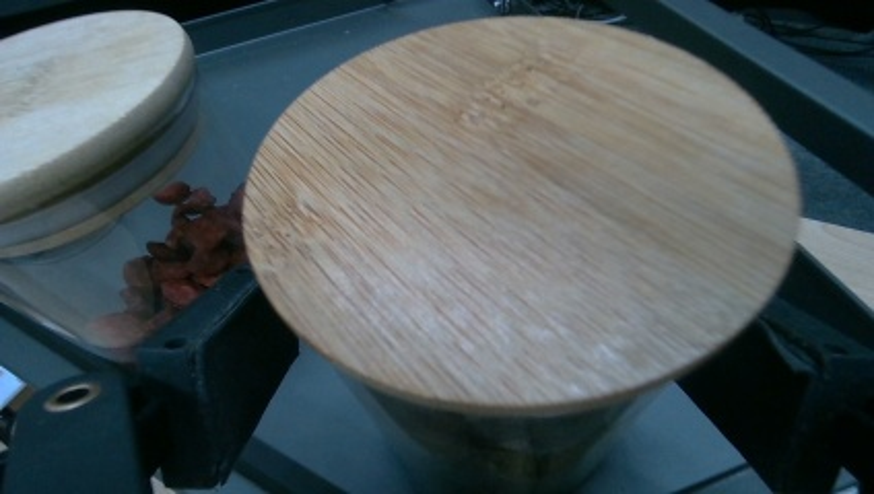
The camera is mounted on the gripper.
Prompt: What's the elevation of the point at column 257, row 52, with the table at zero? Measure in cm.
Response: 0.0 cm

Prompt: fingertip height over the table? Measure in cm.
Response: 3.4 cm

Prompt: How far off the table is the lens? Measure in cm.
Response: 12.7 cm

